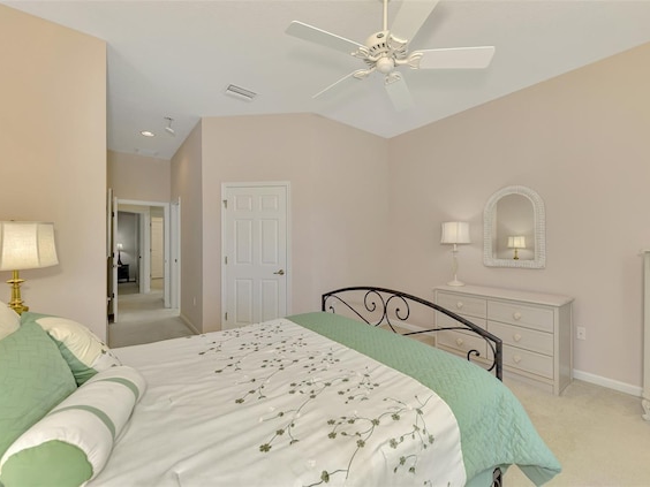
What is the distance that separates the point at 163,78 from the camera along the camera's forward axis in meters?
3.11

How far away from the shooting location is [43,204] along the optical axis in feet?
7.55

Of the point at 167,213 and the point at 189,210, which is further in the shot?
the point at 167,213

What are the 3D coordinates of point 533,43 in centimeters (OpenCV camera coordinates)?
(169, -162, 244)

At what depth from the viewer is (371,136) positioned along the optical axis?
15.1 feet

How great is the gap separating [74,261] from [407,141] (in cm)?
407

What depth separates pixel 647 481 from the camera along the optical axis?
1.64 m

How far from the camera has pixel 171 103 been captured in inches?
143

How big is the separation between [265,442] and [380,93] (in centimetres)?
335

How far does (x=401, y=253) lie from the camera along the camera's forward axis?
4536mm

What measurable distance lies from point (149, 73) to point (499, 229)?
3.95 m

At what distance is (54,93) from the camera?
2.35 meters

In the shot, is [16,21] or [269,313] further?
[269,313]

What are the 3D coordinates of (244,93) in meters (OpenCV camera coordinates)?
(-0.86, -1.63, 3.39)

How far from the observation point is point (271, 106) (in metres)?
3.73

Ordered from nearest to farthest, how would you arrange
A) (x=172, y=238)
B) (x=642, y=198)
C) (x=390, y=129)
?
(x=642, y=198), (x=390, y=129), (x=172, y=238)

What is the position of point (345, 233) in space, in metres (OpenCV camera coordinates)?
(0.29, -0.14, 4.30)

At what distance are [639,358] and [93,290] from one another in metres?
4.50

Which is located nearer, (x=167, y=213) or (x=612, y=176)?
(x=612, y=176)

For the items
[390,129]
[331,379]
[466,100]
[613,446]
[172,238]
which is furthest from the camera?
[172,238]

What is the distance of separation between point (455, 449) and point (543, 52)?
10.2ft

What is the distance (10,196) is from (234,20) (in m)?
1.97

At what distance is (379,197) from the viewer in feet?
15.4
